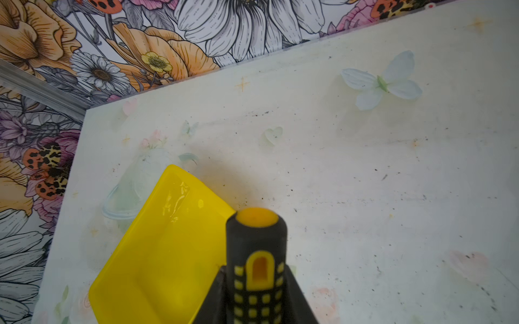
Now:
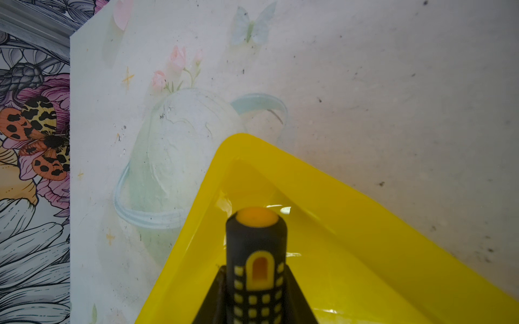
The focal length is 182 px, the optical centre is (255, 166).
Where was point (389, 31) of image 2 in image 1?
[228, 138]
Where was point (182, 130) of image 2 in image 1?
[154, 166]
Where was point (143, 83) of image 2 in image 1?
[135, 143]
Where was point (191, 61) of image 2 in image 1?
[163, 136]
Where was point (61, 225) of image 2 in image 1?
[42, 235]
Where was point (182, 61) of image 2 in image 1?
[159, 136]
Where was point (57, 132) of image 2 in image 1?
[58, 166]
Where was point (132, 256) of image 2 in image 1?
[110, 239]
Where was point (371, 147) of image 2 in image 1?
[221, 173]
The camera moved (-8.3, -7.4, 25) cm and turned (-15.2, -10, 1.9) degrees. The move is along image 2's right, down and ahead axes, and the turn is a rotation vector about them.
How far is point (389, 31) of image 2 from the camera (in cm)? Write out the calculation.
Match in image 1: (228, 138)
Lens distortion: small, but non-square pixels can throw off triangulation
Depth by eye ≈ 11.8 cm
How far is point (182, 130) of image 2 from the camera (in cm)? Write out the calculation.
Match in image 1: (154, 166)
Lens distortion: small
With the camera's turn undone = (154, 166) rotated by (15.2, 10, -1.9) degrees = (189, 121)
Shift in y = 121 − 130 = -9 px, too small to triangulate
Depth by eye ≈ 21.2 cm
